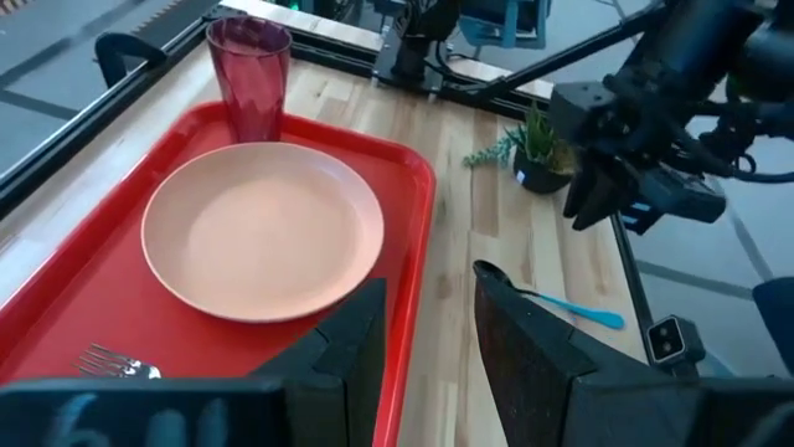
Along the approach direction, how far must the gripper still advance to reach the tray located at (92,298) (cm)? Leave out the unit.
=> 23.5
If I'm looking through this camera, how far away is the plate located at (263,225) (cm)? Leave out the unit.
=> 46.8
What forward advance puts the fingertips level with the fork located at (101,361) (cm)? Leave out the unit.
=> 18.7
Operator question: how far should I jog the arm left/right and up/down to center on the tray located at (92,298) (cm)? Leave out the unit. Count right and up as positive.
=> [-30.3, -13.8]
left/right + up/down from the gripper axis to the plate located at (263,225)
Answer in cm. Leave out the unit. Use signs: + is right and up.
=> [-17.0, -10.3]
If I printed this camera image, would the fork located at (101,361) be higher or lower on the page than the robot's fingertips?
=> lower
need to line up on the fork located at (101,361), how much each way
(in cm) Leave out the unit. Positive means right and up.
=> [-27.0, -17.3]
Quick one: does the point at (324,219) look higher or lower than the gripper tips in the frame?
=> higher
